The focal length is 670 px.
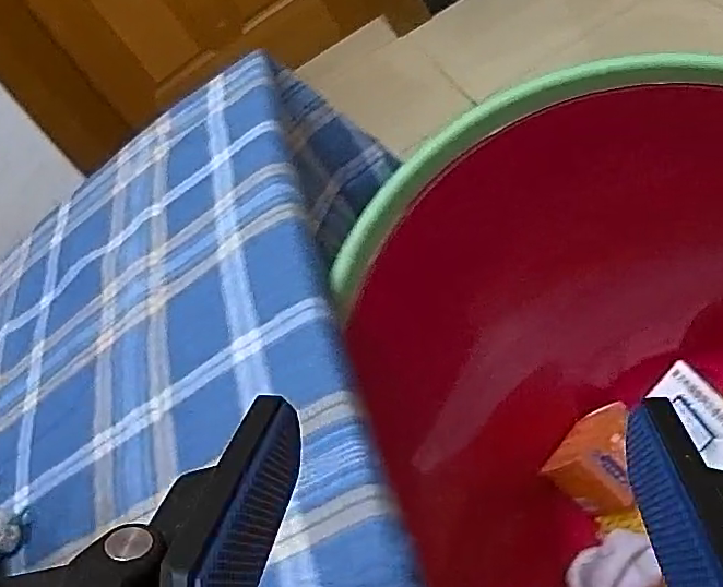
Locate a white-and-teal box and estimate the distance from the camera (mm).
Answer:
(718,416), 347 mm

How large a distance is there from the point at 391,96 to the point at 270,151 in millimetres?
1201

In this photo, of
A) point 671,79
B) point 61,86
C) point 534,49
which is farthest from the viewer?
point 61,86

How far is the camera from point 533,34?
4.370ft

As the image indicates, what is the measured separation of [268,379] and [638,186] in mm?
191

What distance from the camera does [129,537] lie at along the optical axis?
0.082 m

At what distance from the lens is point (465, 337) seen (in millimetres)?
334

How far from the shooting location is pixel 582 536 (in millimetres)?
372

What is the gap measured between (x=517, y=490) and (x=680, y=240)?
6.48 inches

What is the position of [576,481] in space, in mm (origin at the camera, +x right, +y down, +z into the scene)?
(122, 113, 371)

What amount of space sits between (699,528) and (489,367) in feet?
0.904

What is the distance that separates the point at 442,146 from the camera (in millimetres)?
290

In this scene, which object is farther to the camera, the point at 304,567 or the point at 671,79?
the point at 671,79

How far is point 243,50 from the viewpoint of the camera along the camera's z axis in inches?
70.10

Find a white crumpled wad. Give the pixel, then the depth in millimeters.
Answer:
(613, 575), 315 millimeters

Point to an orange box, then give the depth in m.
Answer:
[588, 459], 0.363 m

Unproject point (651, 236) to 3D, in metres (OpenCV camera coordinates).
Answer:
(0.146, -0.028, 0.319)

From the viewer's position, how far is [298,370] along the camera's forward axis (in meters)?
0.233

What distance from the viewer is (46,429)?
0.309 metres

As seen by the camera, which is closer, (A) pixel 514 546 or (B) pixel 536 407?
(A) pixel 514 546
